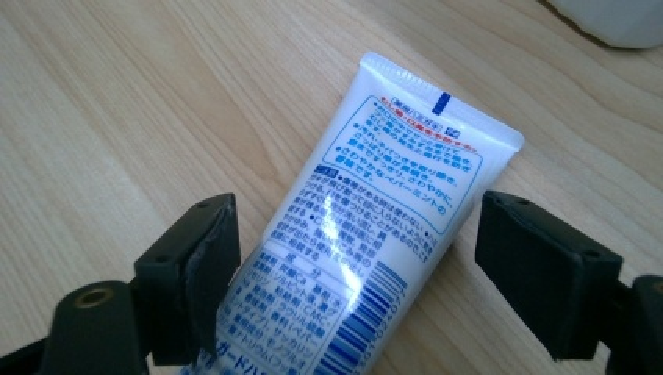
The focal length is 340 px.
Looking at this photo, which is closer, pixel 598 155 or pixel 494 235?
pixel 494 235

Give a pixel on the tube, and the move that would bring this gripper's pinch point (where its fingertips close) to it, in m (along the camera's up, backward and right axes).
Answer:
(391,188), offset (0.006, 0.018, 0.008)

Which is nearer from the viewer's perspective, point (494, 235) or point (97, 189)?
point (494, 235)

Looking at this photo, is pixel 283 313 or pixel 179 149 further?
pixel 179 149

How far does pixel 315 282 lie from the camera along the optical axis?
0.084m

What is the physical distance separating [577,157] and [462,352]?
0.258 ft

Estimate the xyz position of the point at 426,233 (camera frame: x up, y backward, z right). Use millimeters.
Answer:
(-13, -92, 26)

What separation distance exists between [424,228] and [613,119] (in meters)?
0.090

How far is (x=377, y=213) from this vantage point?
0.090 m

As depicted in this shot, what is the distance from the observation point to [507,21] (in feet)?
0.440

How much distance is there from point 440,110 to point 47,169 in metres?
0.142

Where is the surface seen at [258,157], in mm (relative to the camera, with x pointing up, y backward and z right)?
(11, -123, -26)

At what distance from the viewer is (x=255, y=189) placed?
0.119 metres

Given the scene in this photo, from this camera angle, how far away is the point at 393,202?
9.3 cm

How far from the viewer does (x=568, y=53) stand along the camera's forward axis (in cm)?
12.9

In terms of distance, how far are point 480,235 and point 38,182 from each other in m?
0.150

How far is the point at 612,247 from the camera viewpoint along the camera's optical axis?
0.362ft

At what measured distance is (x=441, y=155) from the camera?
0.340 ft
